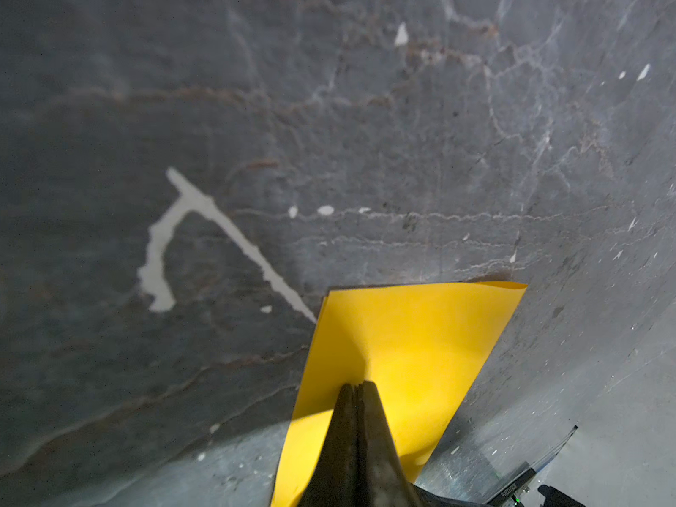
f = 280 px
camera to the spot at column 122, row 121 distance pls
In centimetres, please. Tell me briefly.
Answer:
About 4.0 cm from the camera.
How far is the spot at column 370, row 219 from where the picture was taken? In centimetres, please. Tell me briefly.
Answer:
6.8 cm, roughly.
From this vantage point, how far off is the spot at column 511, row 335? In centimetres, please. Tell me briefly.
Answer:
Estimated at 14.9 cm.
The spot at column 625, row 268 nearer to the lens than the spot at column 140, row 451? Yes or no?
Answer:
No
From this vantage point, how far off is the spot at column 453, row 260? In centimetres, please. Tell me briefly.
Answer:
Around 9.2 cm.
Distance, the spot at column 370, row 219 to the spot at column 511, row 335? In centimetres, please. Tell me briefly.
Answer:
Approximately 12.8 cm.
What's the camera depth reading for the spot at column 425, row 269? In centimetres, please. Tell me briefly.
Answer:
Maybe 8.7 cm.
